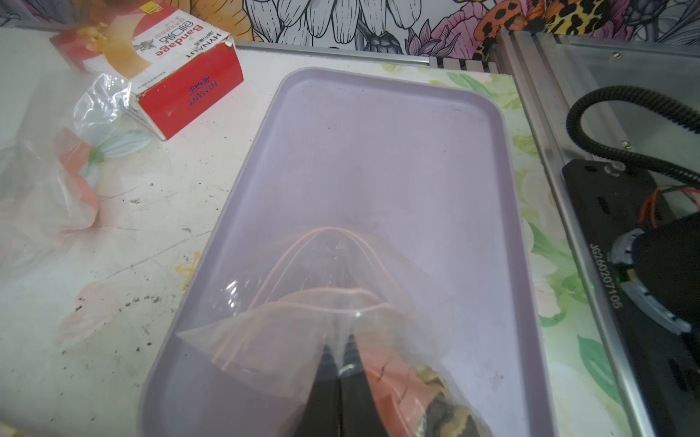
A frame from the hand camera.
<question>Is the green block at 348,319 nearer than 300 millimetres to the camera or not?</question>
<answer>The camera can't see the green block from here.</answer>
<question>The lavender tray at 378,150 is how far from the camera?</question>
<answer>228 millimetres.</answer>
